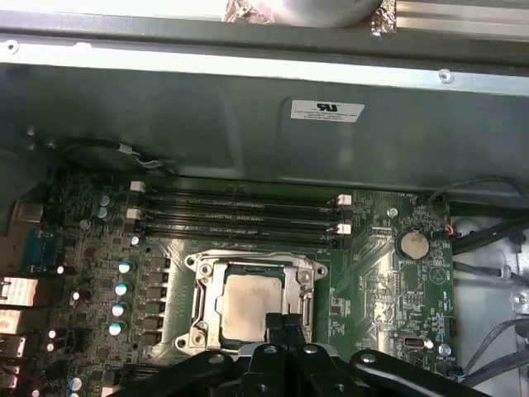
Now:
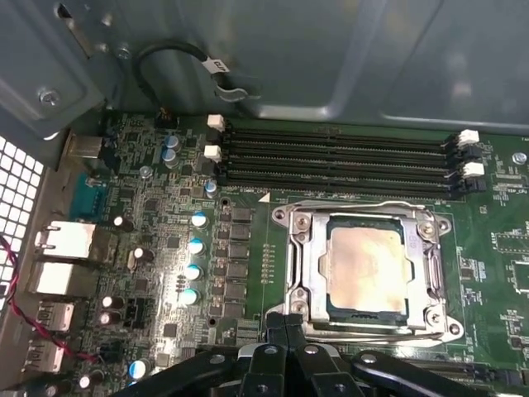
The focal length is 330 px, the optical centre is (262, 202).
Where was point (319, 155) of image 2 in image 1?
[225, 212]
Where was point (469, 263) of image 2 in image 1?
[338, 301]
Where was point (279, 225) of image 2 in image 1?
[190, 270]
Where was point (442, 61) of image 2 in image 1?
[305, 154]
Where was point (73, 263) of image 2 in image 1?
[22, 309]
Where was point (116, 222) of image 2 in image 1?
[59, 271]
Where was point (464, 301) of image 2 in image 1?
[330, 332]
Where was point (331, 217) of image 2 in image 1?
[229, 265]
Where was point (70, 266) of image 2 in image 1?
[20, 312]
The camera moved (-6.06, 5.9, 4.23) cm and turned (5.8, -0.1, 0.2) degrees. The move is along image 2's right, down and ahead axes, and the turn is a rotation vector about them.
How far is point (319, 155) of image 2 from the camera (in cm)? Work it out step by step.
Same point in image 1: (225, 212)
Lens distortion: small
Corrected for the turn = (225, 212) rotated by (-5.8, 0.1, -0.2) degrees = (225, 246)
Parallax in x = 225 - 319 = -94 px
Pixels from centre = 225 - 262 = -37 px
Depth = (focal length × move right - pixels from centre × move ahead) / parallax = (330 × (-6.06) - (-37) × 4.23) / (-94) = (-1999.8 - (-156.51)) / (-94) = -1843.29 / (-94) = 19.6 cm
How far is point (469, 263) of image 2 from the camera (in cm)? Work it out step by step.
Same point in image 1: (338, 301)
Lens distortion: small
Corrected for the turn = (338, 301) rotated by (-5.8, 0.1, -0.2) degrees = (342, 338)
Parallax in x = 342 - 469 = -127 px
Pixels from centre = 342 - 262 = 80 px
Depth = (focal length × move right - pixels from centre × move ahead) / parallax = (330 × (-6.06) - 80 × 4.23) / (-127) = (-1999.8 - 338.4) / (-127) = -2338.2 / (-127) = 18.4 cm
